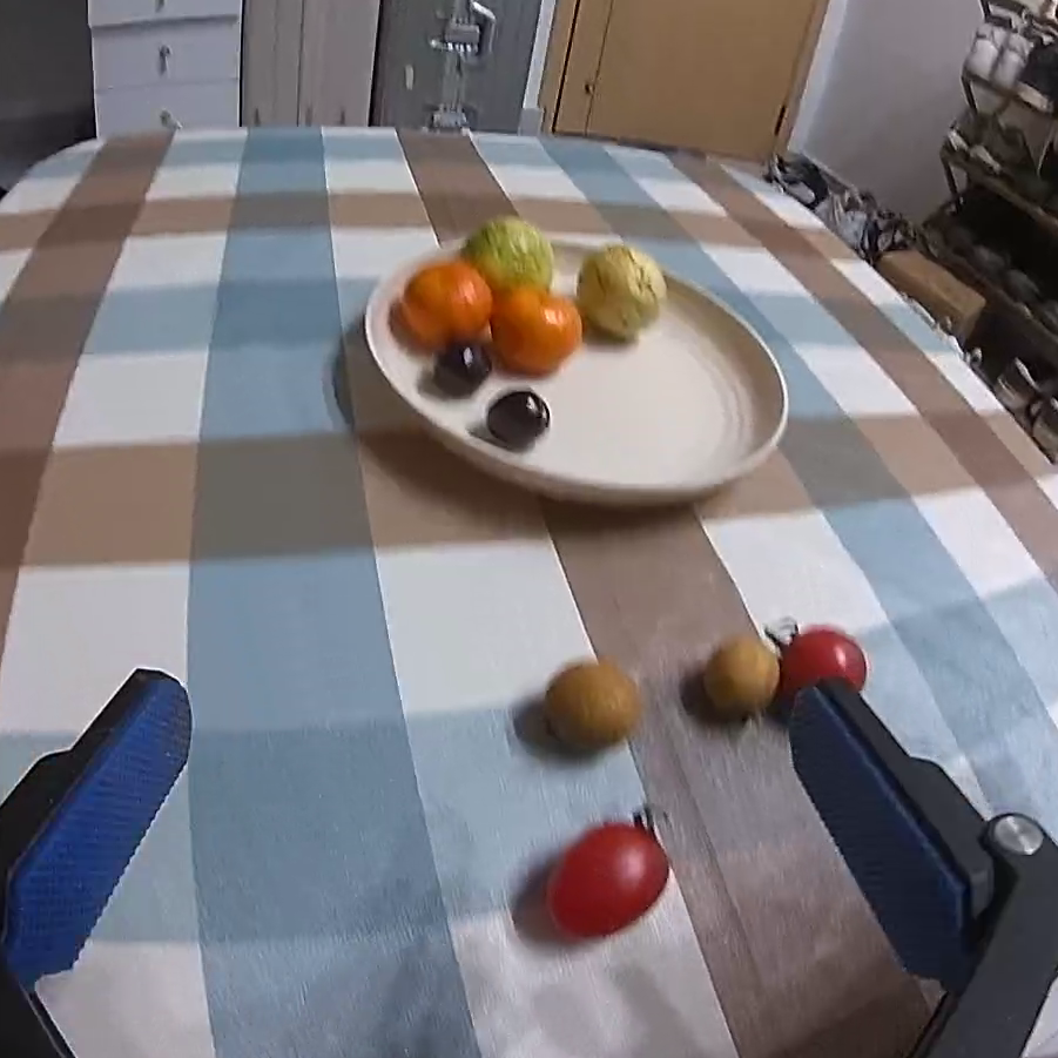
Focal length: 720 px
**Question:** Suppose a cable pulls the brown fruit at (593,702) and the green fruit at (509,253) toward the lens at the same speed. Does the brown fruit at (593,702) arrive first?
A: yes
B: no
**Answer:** A

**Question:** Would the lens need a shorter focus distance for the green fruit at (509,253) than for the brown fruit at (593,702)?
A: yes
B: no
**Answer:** B

